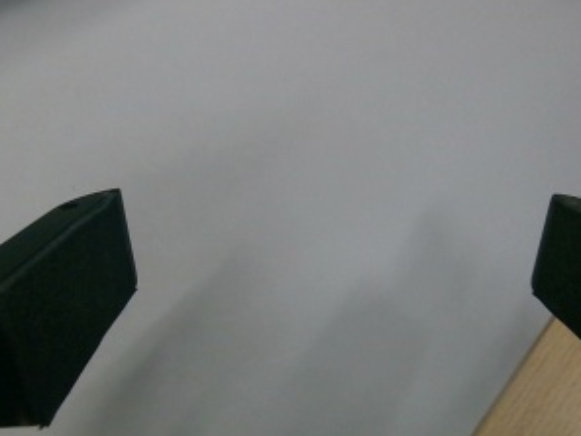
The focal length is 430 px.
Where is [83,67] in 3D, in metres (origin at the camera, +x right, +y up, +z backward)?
(-0.080, 0.058, -0.167)

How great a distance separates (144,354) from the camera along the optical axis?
0.113 m

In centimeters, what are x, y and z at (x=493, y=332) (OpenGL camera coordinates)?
(5.8, -3.3, -12.0)

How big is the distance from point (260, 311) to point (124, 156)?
0.072 metres

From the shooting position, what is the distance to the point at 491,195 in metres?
0.144

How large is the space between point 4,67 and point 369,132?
14.1 centimetres

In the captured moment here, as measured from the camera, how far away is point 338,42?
0.181 metres

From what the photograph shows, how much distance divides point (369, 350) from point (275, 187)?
5.9 centimetres

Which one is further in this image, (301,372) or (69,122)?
(69,122)

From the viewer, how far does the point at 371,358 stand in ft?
0.376

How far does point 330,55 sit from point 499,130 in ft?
0.241

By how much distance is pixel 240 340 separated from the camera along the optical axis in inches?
4.55

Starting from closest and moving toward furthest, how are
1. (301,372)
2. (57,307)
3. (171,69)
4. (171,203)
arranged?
(57,307)
(301,372)
(171,203)
(171,69)

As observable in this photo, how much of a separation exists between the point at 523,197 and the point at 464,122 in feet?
0.119

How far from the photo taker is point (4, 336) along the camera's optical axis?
0.189 ft

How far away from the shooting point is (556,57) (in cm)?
18.3

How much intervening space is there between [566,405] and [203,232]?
0.116 metres

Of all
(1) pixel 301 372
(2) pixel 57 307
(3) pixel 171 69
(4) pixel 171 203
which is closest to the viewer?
(2) pixel 57 307

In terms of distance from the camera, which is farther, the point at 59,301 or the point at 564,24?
the point at 564,24

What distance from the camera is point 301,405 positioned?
0.108m

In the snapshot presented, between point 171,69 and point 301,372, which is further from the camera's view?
point 171,69

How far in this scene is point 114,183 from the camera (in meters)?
0.140

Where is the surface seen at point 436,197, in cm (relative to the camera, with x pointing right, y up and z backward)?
(5.0, 0.7, -14.3)
